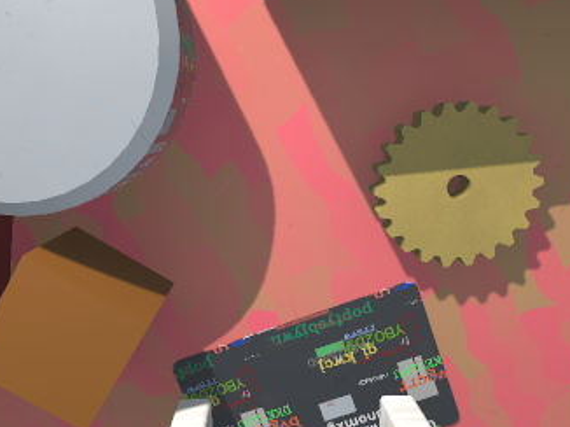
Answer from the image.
I wonder if the can at pixel [9, 46] is further away from the camera than the card at pixel [317, 385]. Format: JSON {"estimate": false}
I need to know which of the gear at pixel [478, 193] and the cube at pixel [69, 324] is farther from the camera. Format: JSON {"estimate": "gear"}
Find the distance between the surface at [170, 394] and the camera. In centimeters, please. Format: JSON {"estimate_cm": 17.2}
depth of the surface at [500, 328]
In centimeters, please. Format: JSON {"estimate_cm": 17.1}
